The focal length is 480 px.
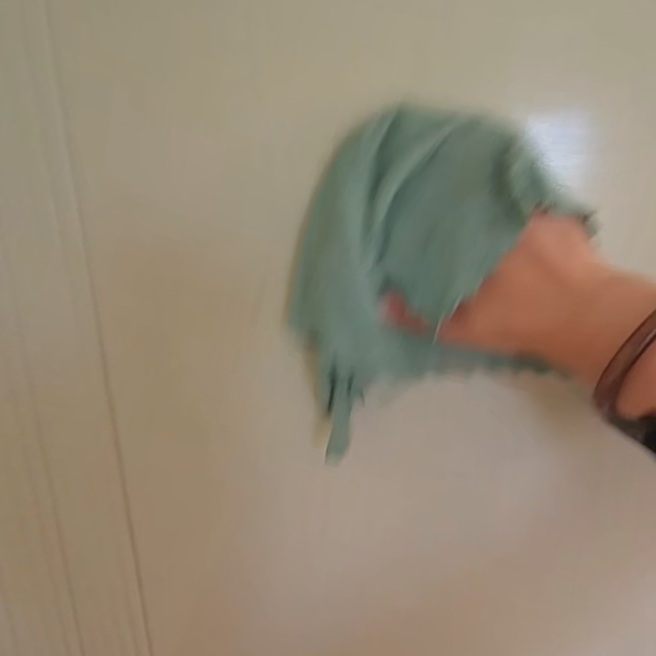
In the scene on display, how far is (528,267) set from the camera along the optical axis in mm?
245

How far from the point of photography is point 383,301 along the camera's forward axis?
264mm

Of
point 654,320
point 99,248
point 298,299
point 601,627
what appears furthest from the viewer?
point 601,627

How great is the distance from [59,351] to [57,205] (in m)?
0.09

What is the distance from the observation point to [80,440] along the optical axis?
1.069 ft

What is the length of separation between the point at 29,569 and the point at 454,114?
1.347 feet

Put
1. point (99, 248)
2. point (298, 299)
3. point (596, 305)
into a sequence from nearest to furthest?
point (596, 305)
point (298, 299)
point (99, 248)

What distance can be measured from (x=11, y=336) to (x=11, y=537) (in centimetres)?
14.6

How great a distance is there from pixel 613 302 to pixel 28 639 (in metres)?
0.45

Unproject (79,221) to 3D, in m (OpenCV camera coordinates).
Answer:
(-0.150, -0.064, 0.291)

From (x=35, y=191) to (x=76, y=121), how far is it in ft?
0.16

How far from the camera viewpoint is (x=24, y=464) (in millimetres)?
329

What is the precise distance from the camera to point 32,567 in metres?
0.35

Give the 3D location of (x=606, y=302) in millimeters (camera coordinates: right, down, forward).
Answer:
(129, -12, 224)

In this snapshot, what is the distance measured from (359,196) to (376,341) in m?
0.08

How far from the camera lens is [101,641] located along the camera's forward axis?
35.6cm

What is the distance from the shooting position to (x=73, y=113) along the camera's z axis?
0.28 meters

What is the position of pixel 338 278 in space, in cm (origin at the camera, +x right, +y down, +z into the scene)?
(0.5, -2.6, 25.7)

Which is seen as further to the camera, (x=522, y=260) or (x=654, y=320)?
(x=522, y=260)

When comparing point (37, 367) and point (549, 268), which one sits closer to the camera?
point (549, 268)

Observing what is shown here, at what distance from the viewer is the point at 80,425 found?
1.054ft

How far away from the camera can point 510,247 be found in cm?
24.3

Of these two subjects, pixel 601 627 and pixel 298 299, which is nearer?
pixel 298 299
